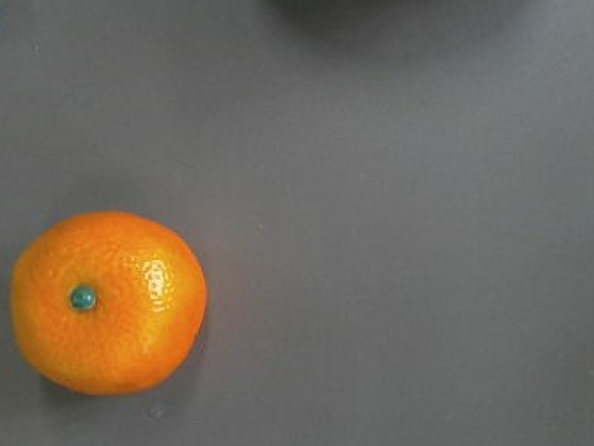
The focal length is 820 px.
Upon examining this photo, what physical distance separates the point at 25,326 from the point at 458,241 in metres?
0.173

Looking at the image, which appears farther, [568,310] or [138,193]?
[138,193]

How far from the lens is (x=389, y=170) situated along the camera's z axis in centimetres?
35.4

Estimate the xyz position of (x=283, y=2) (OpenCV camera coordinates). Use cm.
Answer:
(-0.6, -9.9, 37.1)

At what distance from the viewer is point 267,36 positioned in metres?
0.370

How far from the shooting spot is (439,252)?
347 mm

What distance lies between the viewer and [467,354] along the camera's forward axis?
34.0 cm

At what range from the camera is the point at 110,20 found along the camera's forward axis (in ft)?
1.259

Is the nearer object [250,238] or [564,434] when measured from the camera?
[564,434]

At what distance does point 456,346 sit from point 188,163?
0.142 metres

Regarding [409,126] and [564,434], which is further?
[409,126]

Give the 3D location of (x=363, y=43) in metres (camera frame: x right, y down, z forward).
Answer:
(0.029, -0.080, 0.362)

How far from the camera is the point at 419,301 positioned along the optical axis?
34.6 cm

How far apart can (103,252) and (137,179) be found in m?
0.066

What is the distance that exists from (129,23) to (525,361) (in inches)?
9.10

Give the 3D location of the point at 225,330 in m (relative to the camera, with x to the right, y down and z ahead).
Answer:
(-0.030, 0.046, 0.359)

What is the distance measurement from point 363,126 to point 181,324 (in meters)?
0.115

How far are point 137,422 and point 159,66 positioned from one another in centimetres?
15.6

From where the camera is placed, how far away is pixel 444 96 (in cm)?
35.3

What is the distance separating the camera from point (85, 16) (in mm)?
386

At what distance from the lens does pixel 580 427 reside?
1.079 feet
